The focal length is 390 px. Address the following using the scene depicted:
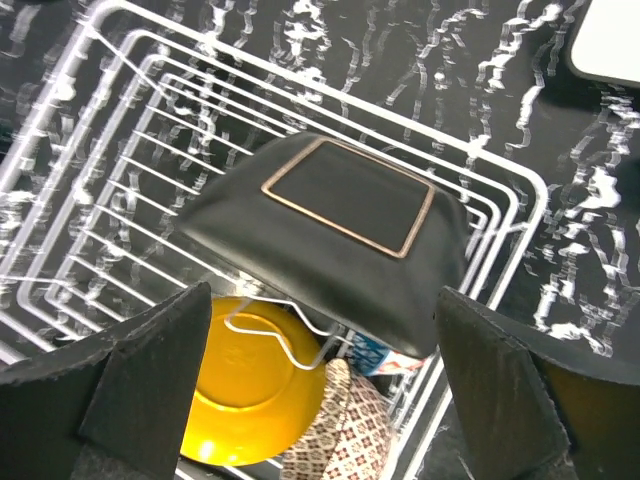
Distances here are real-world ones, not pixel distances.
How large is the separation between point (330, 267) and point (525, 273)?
9.22 inches

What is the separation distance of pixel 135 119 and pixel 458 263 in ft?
1.278

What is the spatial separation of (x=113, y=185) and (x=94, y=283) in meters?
0.112

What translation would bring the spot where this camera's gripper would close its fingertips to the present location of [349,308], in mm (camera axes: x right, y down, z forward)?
(17, 18, 78)

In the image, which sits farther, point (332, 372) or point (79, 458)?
point (332, 372)

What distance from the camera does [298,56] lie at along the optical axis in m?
0.432

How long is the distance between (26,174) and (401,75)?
0.449 meters

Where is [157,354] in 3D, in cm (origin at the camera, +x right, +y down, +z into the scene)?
(-4.4, 2.9, 10.3)

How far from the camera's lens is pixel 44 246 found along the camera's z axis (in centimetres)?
44.6

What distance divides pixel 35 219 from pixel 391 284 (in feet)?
1.436

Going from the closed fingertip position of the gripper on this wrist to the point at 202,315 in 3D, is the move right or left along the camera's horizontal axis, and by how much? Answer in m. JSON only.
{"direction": "left", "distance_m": 0.041}

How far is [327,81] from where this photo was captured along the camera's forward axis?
1.389ft

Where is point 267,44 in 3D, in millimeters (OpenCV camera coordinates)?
(-64, -225, 439)

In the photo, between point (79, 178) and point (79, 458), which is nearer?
point (79, 458)

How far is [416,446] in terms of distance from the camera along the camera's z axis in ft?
1.203

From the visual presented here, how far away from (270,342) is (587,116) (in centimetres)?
37.4

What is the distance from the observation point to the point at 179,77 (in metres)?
0.449

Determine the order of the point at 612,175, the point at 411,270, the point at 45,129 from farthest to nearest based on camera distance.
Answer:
the point at 45,129 → the point at 612,175 → the point at 411,270

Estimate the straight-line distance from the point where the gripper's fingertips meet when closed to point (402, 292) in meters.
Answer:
0.099

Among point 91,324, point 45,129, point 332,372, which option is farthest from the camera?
point 45,129

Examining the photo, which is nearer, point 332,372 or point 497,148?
point 332,372

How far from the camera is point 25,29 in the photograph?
0.486 m

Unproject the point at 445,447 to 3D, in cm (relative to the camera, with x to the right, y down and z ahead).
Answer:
(11.4, 19.1, 36.4)

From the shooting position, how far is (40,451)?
0.207ft

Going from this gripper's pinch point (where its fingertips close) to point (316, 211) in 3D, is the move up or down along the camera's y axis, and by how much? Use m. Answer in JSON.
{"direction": "up", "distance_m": 0.041}

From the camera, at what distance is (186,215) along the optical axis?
0.253 metres

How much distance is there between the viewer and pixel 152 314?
0.111m
